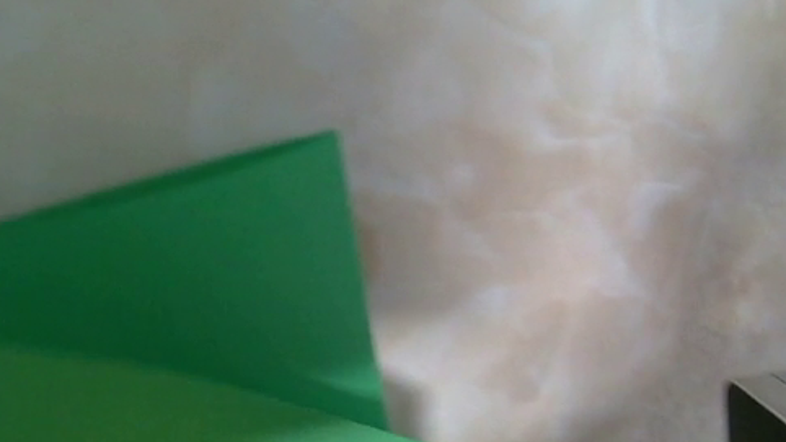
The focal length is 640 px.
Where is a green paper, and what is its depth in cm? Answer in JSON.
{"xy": [216, 273], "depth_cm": 7.5}
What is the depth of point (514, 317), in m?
0.128
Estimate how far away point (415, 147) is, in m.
0.097
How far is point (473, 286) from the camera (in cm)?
11.6
